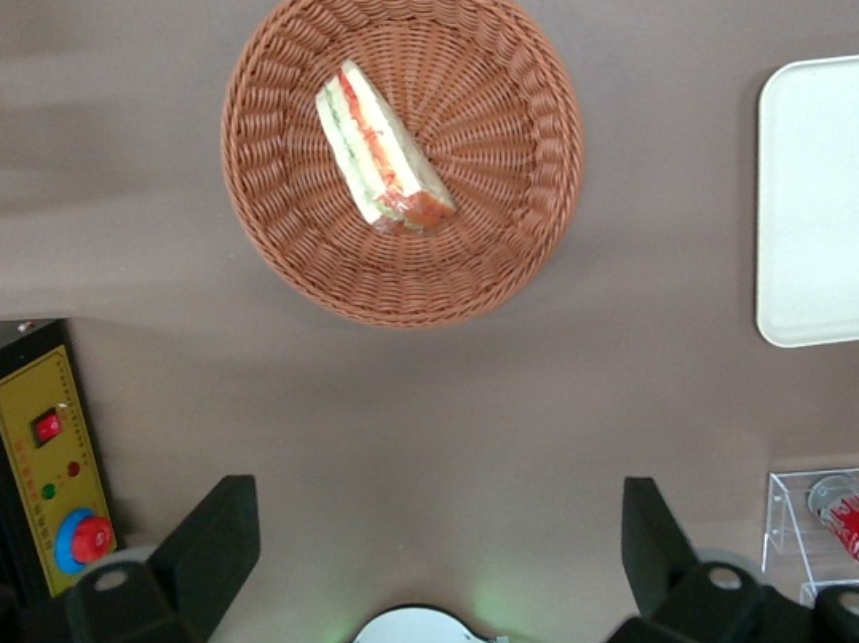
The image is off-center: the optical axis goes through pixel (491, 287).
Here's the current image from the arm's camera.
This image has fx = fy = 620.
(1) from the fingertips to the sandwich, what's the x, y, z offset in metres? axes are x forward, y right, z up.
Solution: (0.274, -0.055, 0.121)
